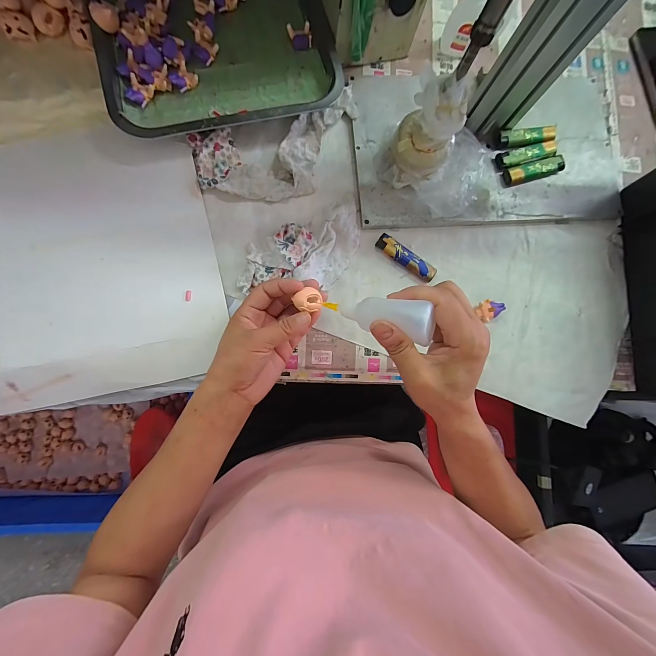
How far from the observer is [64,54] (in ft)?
1.117

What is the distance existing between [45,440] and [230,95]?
92.9 cm

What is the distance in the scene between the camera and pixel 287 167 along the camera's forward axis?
34.6 centimetres

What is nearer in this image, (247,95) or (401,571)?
(401,571)

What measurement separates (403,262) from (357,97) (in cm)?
21.9

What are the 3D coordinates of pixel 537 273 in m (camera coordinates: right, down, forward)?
(0.266, -0.069, 0.382)

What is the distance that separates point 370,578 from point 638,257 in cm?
47.3

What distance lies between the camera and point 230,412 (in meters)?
0.286

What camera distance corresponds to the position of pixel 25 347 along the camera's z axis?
30.6 cm

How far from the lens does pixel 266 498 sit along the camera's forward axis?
0.935ft

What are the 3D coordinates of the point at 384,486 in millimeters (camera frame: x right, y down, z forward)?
(61, 168, 319)

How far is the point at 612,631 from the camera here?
0.179 meters

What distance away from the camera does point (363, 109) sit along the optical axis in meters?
0.379

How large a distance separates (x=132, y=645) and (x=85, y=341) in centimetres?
25.8

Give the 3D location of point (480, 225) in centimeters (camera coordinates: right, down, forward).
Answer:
(19.4, -13.1, 38.2)

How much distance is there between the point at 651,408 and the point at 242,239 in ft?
2.728

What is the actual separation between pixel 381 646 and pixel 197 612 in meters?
0.106

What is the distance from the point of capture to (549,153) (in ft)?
1.264

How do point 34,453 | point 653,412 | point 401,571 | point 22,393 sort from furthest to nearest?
point 34,453 → point 653,412 → point 22,393 → point 401,571

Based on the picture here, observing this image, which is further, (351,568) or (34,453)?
(34,453)

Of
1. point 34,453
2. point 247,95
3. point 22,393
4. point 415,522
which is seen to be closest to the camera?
point 415,522

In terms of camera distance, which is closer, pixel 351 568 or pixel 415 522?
pixel 351 568

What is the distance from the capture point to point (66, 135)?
0.337 metres
